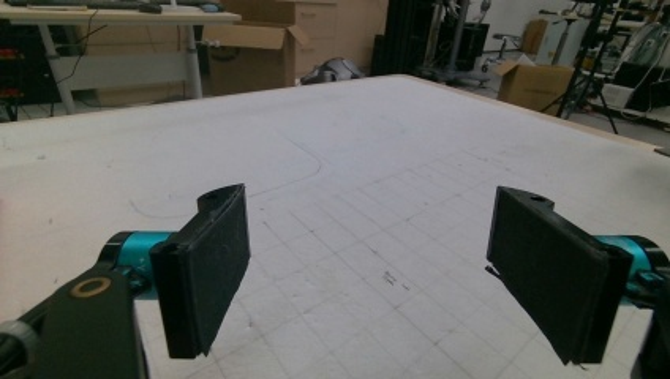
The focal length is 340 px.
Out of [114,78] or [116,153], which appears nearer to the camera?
[116,153]

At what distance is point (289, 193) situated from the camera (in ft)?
0.807

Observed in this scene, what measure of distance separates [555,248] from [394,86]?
19.95 inches

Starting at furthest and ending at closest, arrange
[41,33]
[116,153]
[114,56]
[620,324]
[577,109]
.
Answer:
[577,109] → [114,56] → [41,33] → [116,153] → [620,324]

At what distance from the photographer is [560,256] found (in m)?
0.072

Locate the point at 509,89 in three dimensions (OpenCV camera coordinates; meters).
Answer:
(1.276, -0.736, 2.500)

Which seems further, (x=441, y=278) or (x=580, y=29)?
(x=580, y=29)

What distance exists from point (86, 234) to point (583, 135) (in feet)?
1.615

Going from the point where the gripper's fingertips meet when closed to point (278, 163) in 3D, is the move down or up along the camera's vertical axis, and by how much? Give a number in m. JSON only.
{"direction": "up", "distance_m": 0.029}

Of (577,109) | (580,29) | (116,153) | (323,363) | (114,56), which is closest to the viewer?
(323,363)

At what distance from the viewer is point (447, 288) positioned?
0.177m

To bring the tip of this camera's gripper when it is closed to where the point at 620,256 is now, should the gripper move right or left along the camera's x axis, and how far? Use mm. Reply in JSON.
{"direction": "right", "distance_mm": 42}

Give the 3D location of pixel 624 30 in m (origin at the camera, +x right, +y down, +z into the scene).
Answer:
(2.520, -1.383, 2.967)

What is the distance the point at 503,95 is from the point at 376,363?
283.9cm

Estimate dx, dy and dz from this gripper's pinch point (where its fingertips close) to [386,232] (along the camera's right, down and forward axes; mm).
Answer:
(22, 19, 100)

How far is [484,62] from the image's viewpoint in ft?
12.788

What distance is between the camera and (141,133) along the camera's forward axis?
12.58 inches

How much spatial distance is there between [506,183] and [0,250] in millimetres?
334

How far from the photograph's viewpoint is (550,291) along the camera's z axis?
0.074 m

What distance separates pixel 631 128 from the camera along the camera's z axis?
2.435m

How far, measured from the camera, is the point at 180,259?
2.51 inches

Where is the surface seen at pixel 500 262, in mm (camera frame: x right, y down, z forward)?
(46, 20, 95)

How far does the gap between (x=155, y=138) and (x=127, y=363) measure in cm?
30.8

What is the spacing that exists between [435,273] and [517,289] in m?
0.101

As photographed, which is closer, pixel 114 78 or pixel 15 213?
pixel 15 213

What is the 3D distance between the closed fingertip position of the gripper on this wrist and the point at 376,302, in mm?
71

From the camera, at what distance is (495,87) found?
10.672 ft
